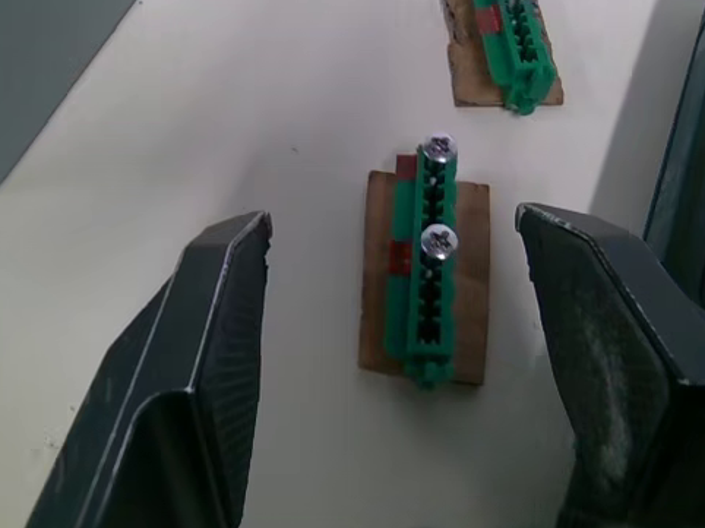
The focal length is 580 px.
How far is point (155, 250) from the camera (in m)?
0.12
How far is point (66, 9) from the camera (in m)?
0.13
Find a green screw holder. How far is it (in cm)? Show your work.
Location: (424, 242)
Edges: (418, 385), (425, 143)
Size in pixels = sqrt((425 - 418)^2 + (385 - 143)^2) = 242 px
Actual size ≈ 4.9 cm
Depth = focal length * actual size / size in pixels = 580 * 4.9 / 242 = 11.7 cm
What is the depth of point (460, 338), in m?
0.11
